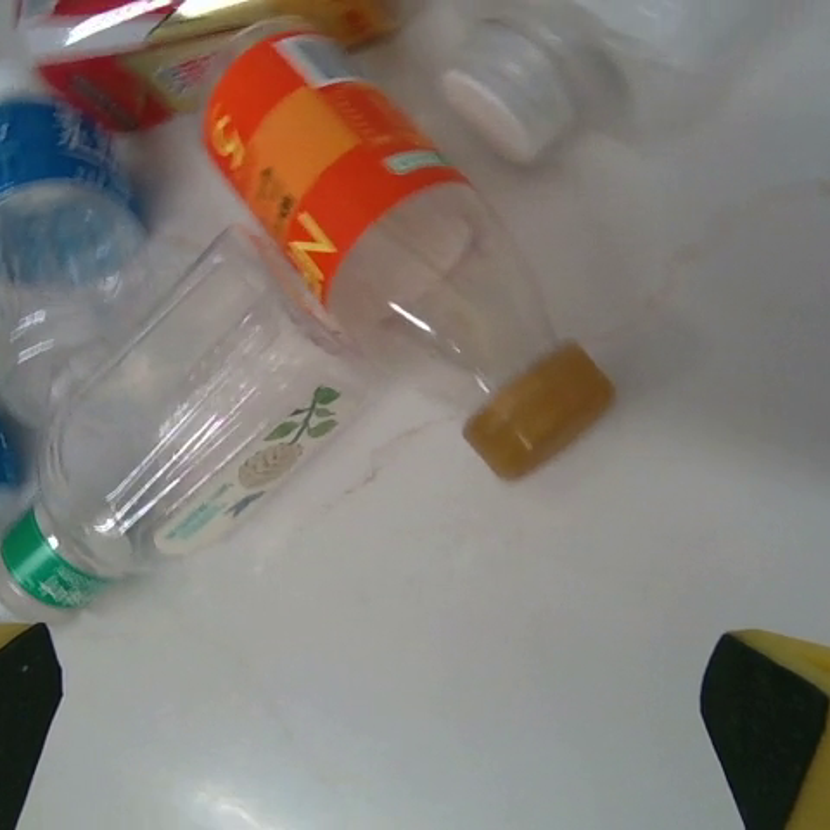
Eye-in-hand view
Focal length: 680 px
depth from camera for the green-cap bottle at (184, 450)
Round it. 20 cm
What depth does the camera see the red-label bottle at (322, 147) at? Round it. 19 cm
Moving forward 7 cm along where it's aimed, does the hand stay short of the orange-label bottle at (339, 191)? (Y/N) Y
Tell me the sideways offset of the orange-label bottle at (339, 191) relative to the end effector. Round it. left 1 cm
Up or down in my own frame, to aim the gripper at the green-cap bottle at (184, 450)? down
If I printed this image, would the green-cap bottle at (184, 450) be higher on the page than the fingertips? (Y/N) Y
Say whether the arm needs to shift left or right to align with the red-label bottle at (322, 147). left
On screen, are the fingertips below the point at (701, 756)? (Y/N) N
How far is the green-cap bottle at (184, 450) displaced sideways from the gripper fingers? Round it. left 6 cm
